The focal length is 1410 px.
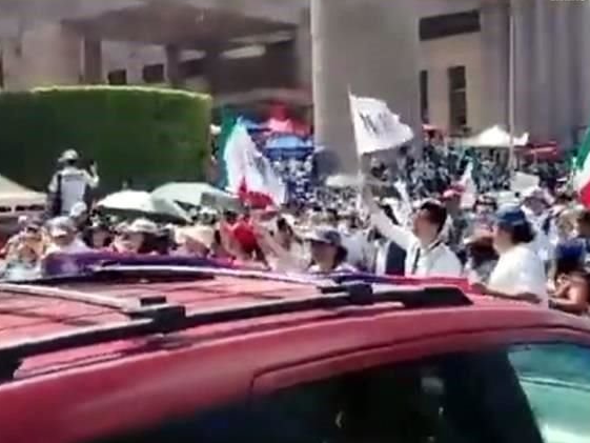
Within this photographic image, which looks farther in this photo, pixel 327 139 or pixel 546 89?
pixel 546 89

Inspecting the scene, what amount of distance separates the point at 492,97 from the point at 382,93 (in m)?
12.8

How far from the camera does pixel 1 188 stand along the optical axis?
30.7 metres

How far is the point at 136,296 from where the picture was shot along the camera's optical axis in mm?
3116

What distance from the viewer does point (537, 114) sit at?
160 feet

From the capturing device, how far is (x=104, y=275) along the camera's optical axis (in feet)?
12.0

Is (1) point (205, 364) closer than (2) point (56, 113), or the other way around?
(1) point (205, 364)

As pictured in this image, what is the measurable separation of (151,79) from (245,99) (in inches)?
323

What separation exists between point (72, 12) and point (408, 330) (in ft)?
162

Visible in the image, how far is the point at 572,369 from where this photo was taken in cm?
337

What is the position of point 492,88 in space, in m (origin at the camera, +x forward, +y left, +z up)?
(52.02, -7.34, 4.92)

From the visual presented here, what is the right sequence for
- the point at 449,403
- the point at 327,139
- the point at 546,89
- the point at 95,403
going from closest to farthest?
the point at 95,403
the point at 449,403
the point at 327,139
the point at 546,89

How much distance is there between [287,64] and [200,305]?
202ft

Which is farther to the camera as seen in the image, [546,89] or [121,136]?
[546,89]

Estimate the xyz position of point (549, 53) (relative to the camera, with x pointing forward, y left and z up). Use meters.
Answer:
(48.94, -8.90, 5.89)

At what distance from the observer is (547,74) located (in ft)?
160

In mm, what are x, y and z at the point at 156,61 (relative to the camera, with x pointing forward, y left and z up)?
(70711, 6944, 8002)

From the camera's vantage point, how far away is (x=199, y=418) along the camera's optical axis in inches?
93.2

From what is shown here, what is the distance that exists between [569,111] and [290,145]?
16.4m

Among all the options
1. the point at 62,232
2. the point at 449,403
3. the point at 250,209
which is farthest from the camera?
the point at 250,209

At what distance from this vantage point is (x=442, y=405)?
2.90 meters

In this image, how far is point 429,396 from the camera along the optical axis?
2.88m

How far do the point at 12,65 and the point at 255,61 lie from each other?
1243 centimetres
